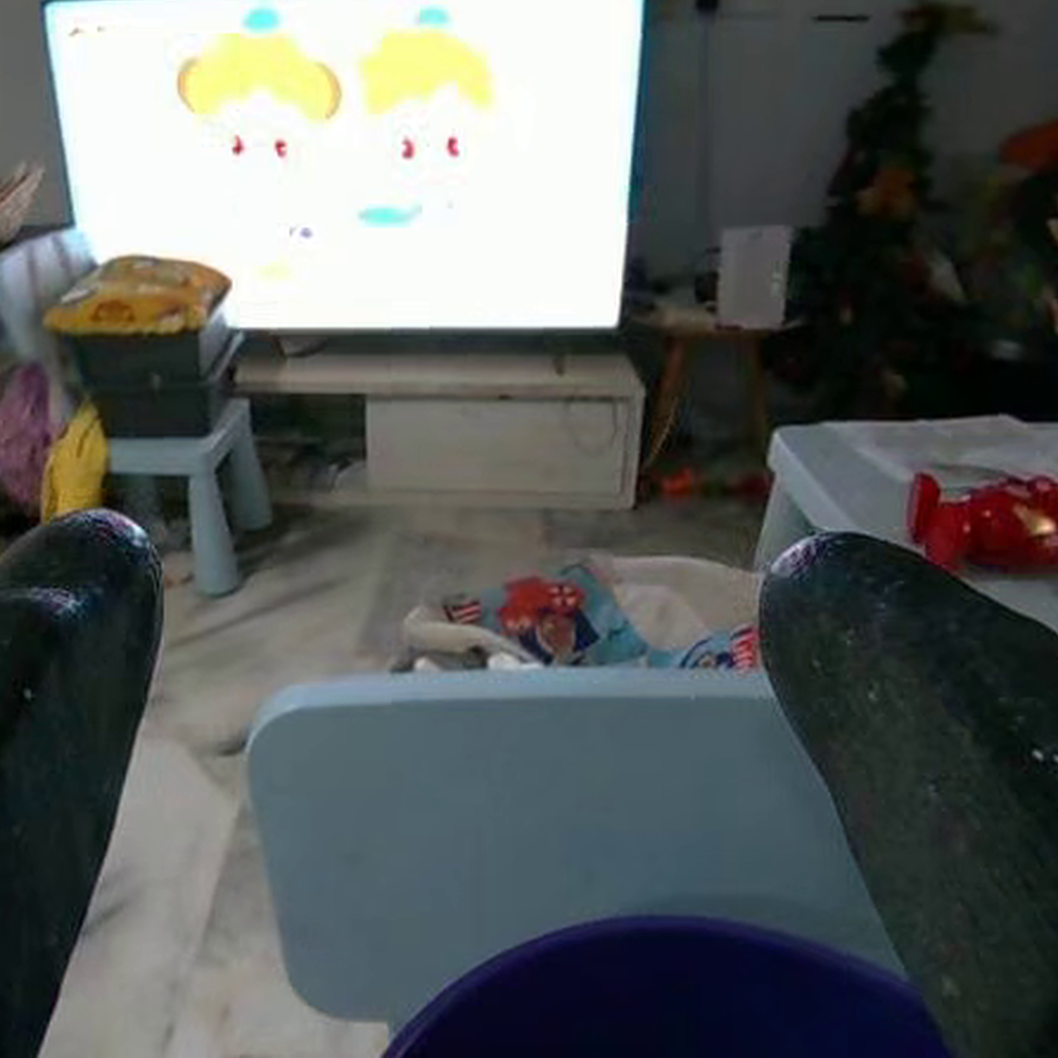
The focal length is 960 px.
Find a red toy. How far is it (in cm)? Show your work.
Pixel: (1042, 523)
Edges: (1025, 479), (1034, 569)
Span in the image = √((1034 − 1025)² + (569 − 479)²) = 90 px
Physical span ≈ 8.8 cm
Distance from the camera = focal length × physical span ÷ span in the image = 960 × 8.8 ÷ 90 = 93.9 cm
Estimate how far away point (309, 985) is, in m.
0.517
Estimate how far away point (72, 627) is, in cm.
7.6
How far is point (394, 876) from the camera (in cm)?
49.9
